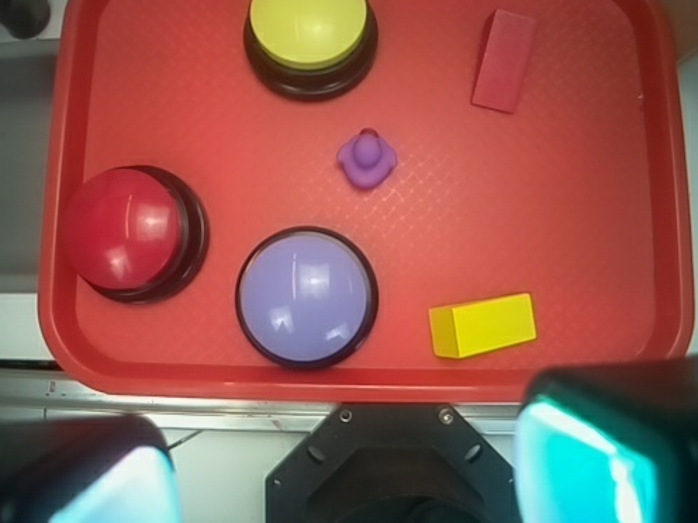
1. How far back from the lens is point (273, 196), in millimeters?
approx. 302 mm
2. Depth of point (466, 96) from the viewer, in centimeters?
approx. 31.1 cm
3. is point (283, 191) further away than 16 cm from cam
yes
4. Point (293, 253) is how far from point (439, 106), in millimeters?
approx. 143 mm
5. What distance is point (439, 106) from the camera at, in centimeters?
approx. 31.0 cm
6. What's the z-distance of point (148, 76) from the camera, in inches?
approx. 12.2 in
